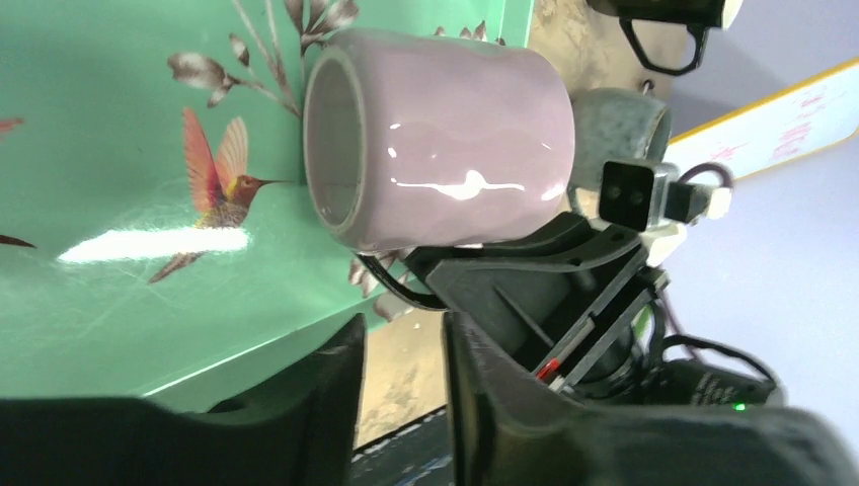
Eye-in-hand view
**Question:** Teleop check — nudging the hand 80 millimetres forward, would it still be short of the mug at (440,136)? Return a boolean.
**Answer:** False

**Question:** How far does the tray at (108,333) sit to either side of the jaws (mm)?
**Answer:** From here, 116 millimetres to the left.

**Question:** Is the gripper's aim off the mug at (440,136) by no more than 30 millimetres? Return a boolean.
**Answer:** False

